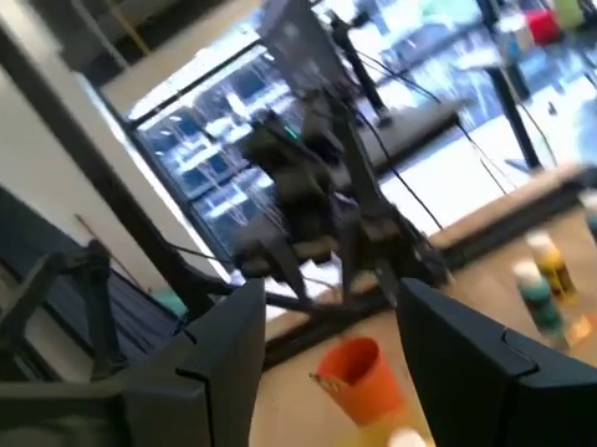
1. Estimate how far the point at (76, 94) lies from the point at (495, 224) in the physical scene. Report lengths in inches. Reply in plain English.
Going straight from the point at (495, 224) to the point at (76, 94) covers 138.5 inches.
2. Can you tell how far the point at (321, 358) is from the camera, in inches? Reply in plain English.
Seen from the camera, the point at (321, 358) lies at a depth of 28.7 inches.
3. In this photo, does the point at (292, 195) lie less than 40 inches from the point the shot was taken from?
Yes
4. Identify whichever of the point at (224, 80) and the point at (495, 224) lies farther from the camera. Reply in plain English.
Checking the point at (224, 80) against the point at (495, 224), the farther from the camera turns out to be the point at (224, 80).
5. If you measured straight from the point at (370, 143) to the point at (292, 195) with a ruler, what would you get, in inches? Reply in plain English.
The point at (370, 143) and the point at (292, 195) are 36.5 inches apart.
6. what is distance of the point at (76, 94) to the camera
Report lengths in inches. Reply in plain English.
The z-distance from the camera to the point at (76, 94) is 129.5 inches.
7. Please compute the straight-line distance between the point at (460, 327) and the point at (224, 80). Report lengths in inches. Reply in plain English.
From the point at (460, 327) to the point at (224, 80) it is 148.1 inches.
